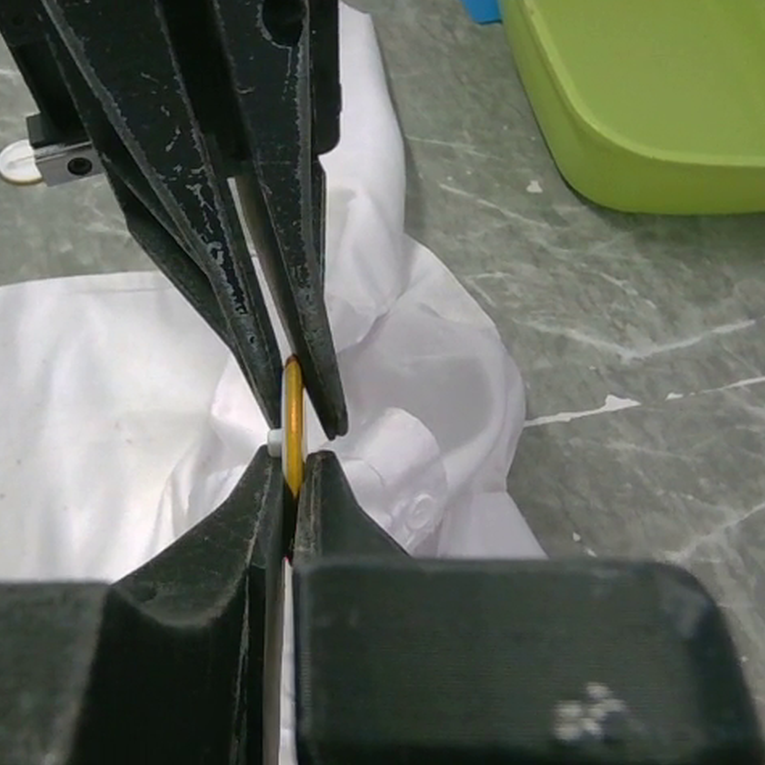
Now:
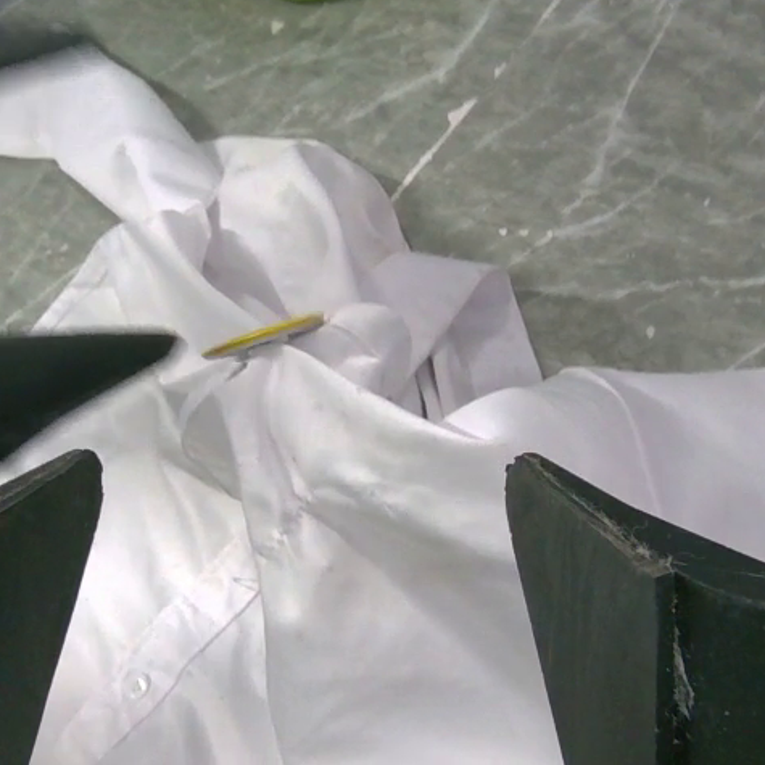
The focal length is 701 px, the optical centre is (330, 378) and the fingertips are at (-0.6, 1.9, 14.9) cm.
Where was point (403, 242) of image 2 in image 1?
[506, 481]
